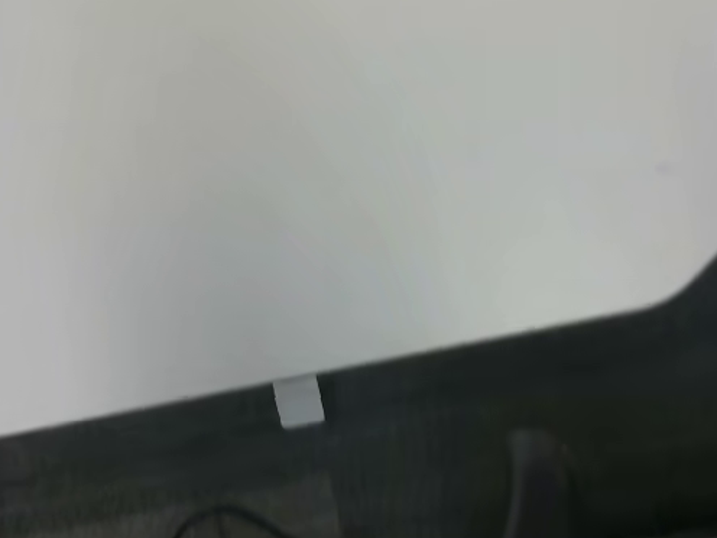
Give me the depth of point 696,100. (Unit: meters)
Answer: 0.444
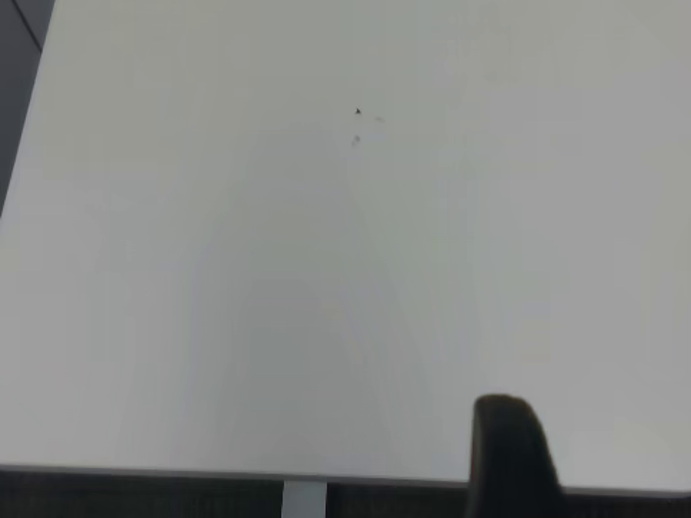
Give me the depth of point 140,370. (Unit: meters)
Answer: 0.490
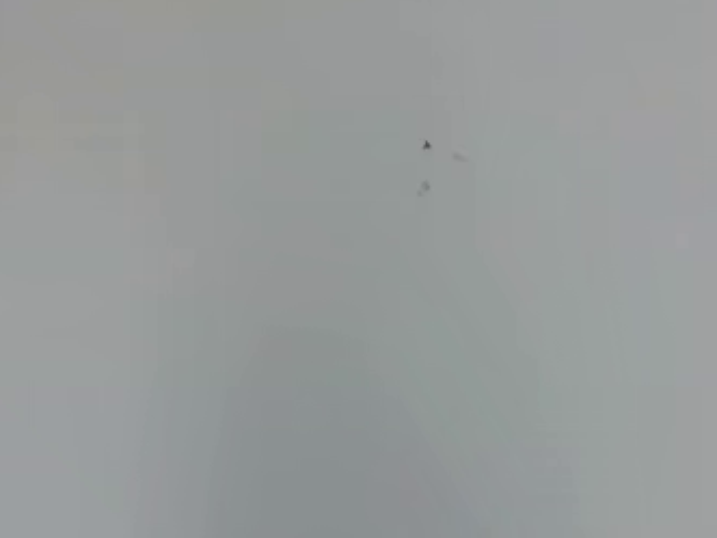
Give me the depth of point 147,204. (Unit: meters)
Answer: 0.564
